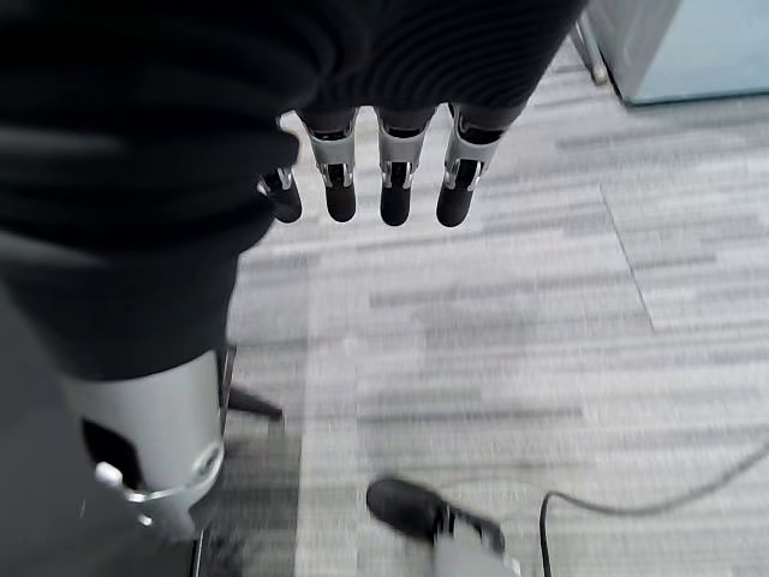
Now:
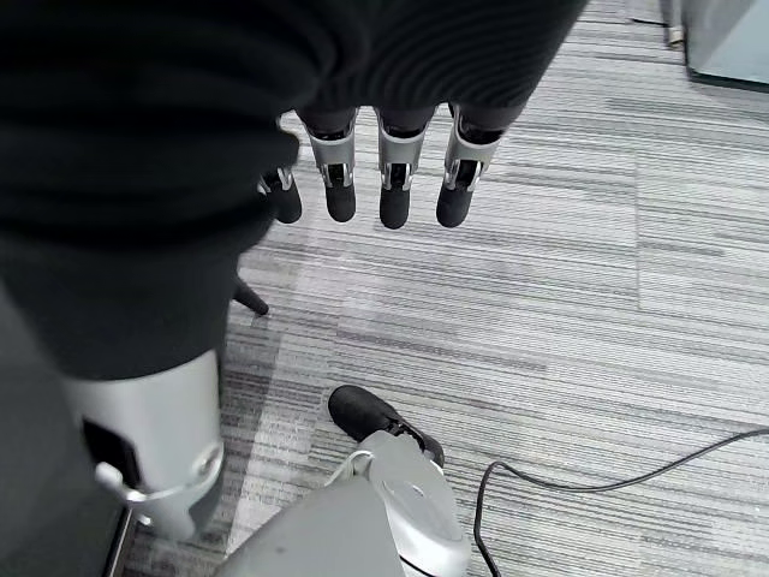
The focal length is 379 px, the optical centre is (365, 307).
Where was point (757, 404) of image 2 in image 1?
out of view
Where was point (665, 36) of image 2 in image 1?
[591, 77]
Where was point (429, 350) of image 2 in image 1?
[457, 418]
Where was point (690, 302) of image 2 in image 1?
[701, 312]
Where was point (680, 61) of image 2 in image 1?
[612, 96]
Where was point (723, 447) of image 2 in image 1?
out of view
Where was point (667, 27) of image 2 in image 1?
[590, 69]
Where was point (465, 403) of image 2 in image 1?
[510, 469]
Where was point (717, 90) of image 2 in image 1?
[655, 113]
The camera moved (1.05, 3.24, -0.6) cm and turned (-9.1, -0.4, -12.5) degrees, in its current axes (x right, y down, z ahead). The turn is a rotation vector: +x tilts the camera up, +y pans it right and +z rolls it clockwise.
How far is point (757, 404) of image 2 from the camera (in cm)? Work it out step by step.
In image 1: out of view, so can't triangulate
Estimated depth: about 50.3 cm
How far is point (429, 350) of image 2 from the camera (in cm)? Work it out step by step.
In image 1: (457, 418)
Lens distortion: small
Corrected for the turn = (457, 418) rotated by (9.1, 0.4, 12.5) degrees = (437, 372)
Shift in y = 372 - 350 = 22 px
Pixels from centre = 372 - 307 = 65 px
Depth = (focal length * move down - pixels from centre * move ahead) / shift = (379 * 3.24 - 65 * (-0.6)) / 22 = (1227.96 - (-39)) / 22 = 1266.96 / 22 = 57.6 cm
